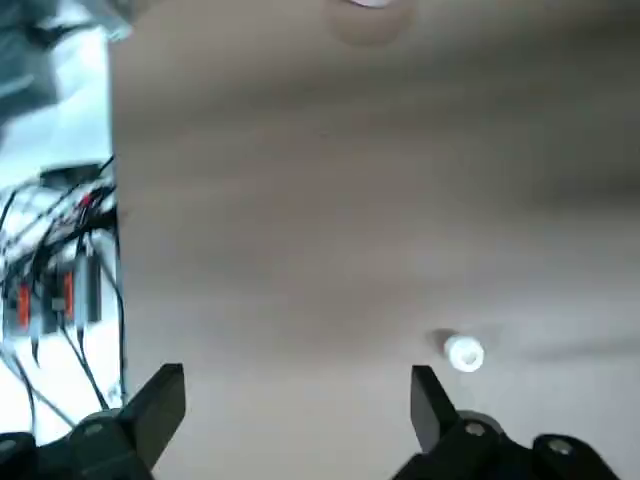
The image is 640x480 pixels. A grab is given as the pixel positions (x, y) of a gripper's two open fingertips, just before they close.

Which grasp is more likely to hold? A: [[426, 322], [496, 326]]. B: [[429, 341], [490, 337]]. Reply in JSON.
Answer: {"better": "B", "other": "slips"}

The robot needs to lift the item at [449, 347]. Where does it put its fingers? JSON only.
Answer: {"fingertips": [[447, 371], [475, 332]]}

